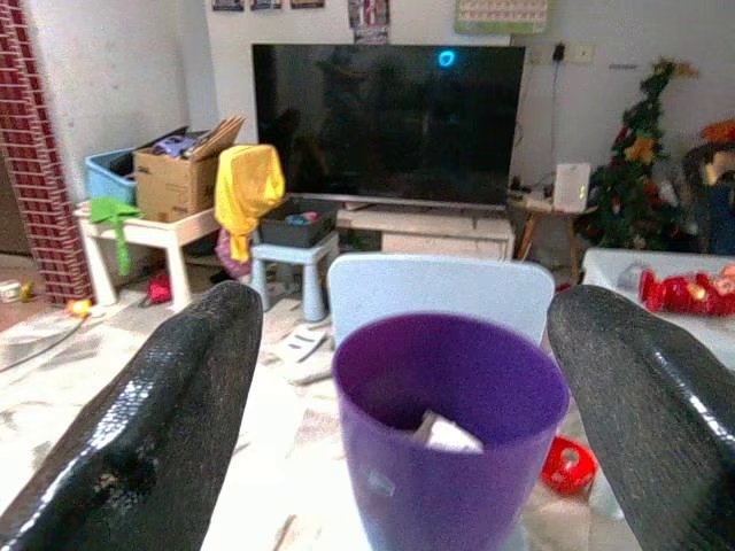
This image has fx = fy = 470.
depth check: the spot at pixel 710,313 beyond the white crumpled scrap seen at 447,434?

yes

